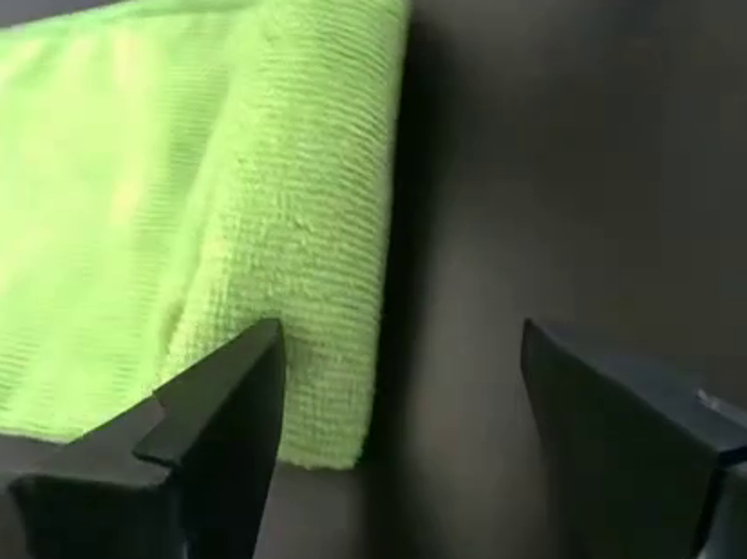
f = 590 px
**Question:** in the cam frame, jaws up or down toward the green cloth at [84, 185]
**Answer:** up

**Question:** How far to go forward till I'm level with the green cloth at [84, 185] (cm)? A rough figure will do.
**Answer:** 8

**Question:** The green cloth at [84, 185] is on the left or the right of the end effector?
**Answer:** left

